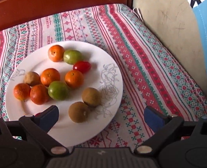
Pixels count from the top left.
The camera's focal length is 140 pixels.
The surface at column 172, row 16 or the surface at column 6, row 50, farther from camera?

the surface at column 6, row 50

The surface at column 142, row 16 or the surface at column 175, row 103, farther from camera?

the surface at column 142, row 16

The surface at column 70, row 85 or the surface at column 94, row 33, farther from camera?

the surface at column 94, row 33

